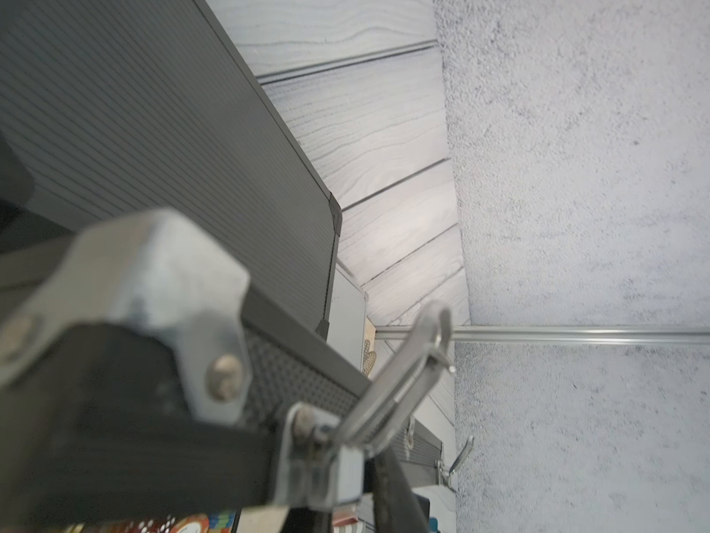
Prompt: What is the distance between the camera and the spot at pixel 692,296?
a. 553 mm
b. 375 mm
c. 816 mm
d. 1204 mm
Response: a. 553 mm

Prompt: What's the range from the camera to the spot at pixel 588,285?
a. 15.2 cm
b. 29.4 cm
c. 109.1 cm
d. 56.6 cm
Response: d. 56.6 cm

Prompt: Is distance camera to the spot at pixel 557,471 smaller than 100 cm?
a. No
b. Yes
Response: b. Yes

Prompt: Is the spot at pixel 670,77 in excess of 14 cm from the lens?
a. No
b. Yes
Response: b. Yes

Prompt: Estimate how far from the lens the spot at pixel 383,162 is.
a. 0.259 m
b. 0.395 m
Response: b. 0.395 m

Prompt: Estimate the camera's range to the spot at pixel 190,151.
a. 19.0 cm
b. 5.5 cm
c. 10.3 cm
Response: a. 19.0 cm

